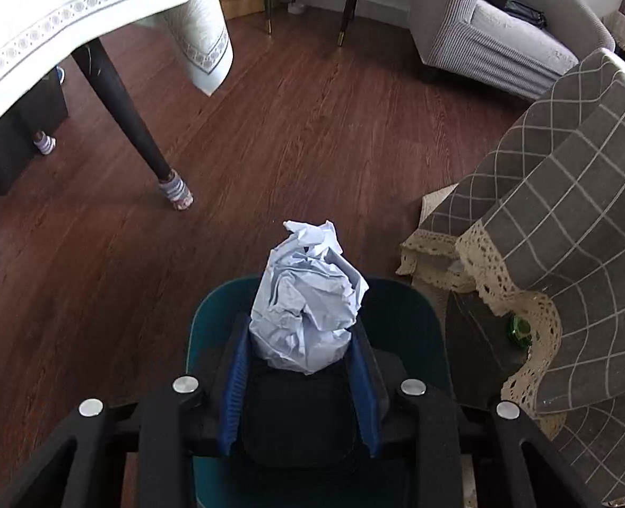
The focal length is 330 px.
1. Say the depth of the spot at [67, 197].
61.9cm.
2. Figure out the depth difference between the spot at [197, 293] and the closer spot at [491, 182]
18.9cm.
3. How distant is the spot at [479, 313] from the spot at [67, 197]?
89.6cm.
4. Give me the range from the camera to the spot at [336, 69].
97.8cm.
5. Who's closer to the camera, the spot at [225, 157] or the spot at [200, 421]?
The spot at [200, 421].
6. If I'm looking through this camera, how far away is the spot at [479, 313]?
45.4cm.
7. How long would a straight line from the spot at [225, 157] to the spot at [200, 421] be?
73.0cm.
